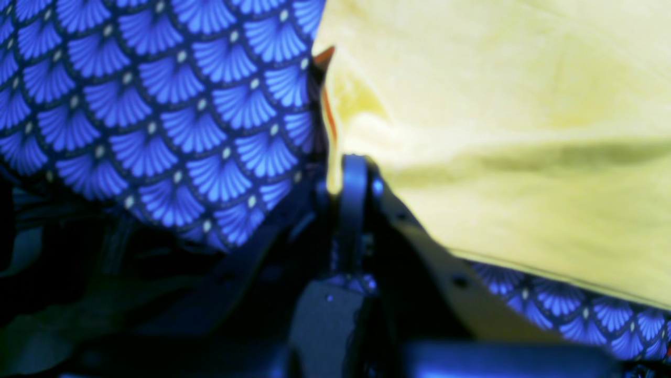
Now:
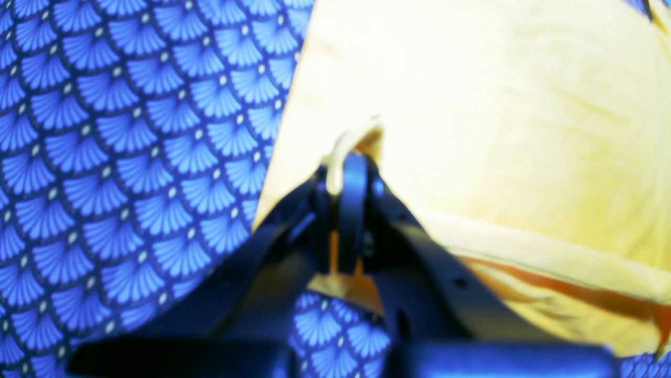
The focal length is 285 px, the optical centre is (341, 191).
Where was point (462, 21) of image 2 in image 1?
out of view
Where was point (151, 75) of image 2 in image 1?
out of view
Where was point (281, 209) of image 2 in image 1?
on the gripper
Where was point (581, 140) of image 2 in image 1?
out of view
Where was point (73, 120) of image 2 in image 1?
out of view
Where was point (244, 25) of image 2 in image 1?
out of view
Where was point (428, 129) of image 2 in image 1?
out of view
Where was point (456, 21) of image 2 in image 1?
out of view
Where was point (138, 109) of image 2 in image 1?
out of view
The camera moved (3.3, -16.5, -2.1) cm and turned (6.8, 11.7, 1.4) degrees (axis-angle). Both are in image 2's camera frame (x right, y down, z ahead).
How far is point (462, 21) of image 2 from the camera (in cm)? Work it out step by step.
Match in image 1: out of view, so can't triangulate
Depth by eye ≈ 25.1 cm
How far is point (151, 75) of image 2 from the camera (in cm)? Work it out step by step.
Match in image 1: out of view, so can't triangulate
Depth by eye ≈ 18.3 cm
